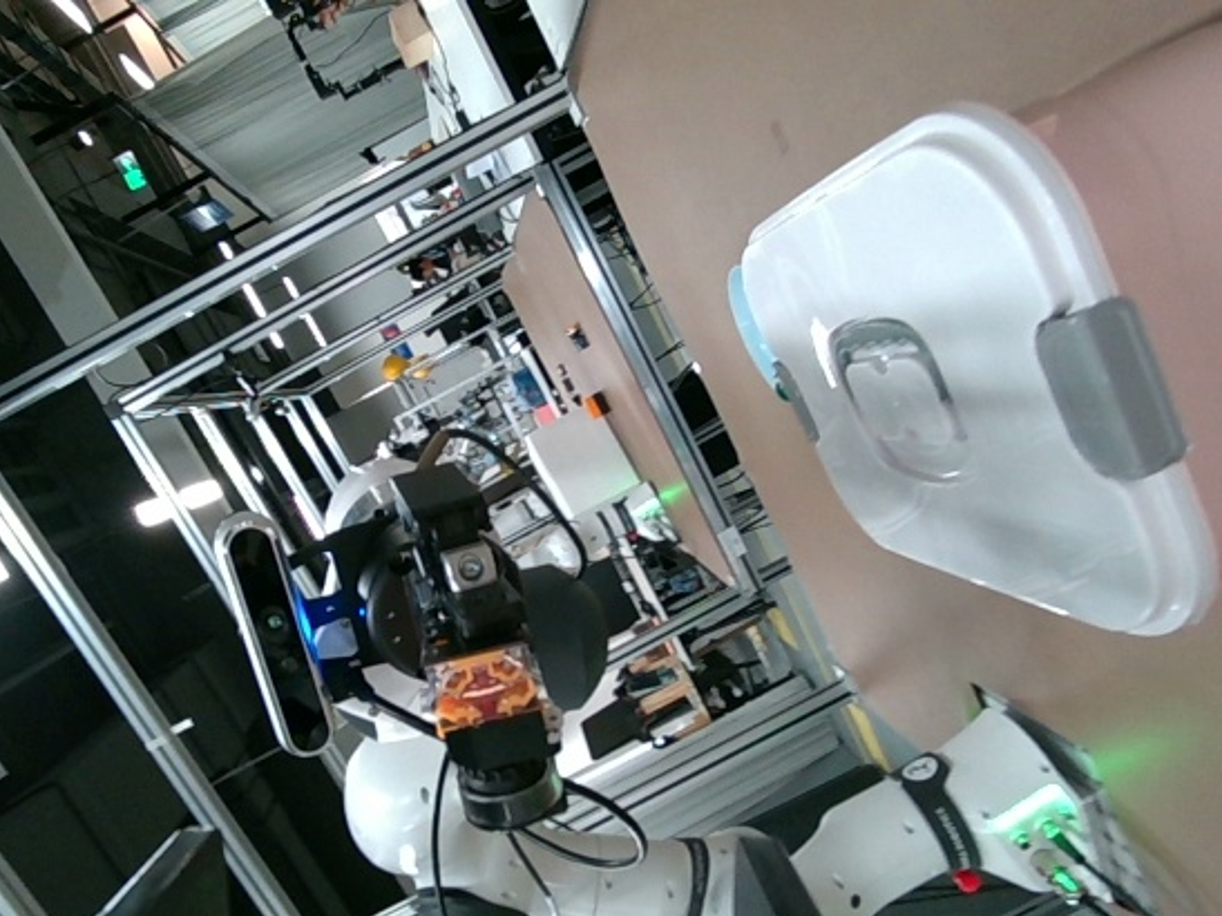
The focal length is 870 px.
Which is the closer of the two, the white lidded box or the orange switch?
orange switch

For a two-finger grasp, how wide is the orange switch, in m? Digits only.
0.026

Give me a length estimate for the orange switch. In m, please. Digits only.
0.037

